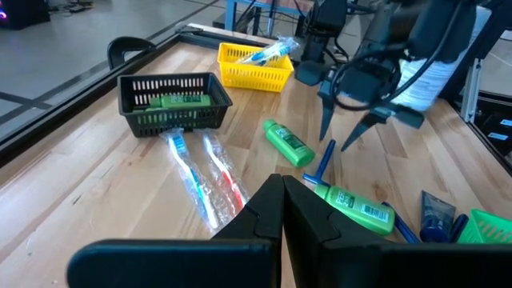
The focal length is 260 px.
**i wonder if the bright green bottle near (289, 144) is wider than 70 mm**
nope

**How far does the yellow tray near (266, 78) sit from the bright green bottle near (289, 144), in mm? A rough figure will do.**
196 mm

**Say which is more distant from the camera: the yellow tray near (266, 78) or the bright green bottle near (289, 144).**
the yellow tray

